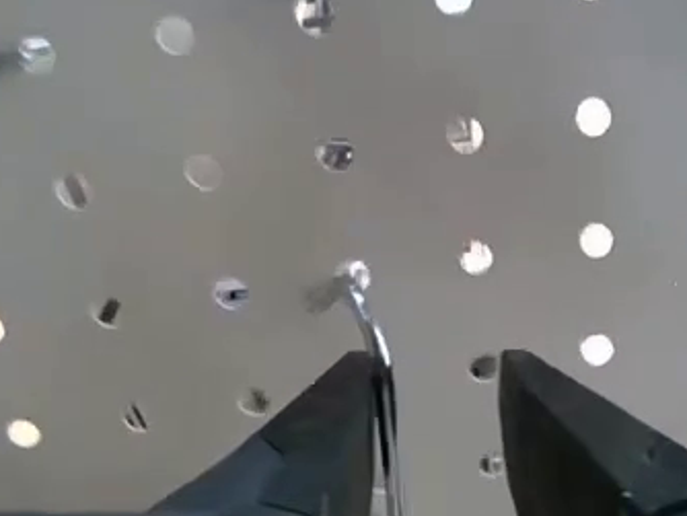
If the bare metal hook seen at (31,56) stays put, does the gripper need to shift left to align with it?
Yep
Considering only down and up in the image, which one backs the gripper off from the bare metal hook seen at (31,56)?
Down
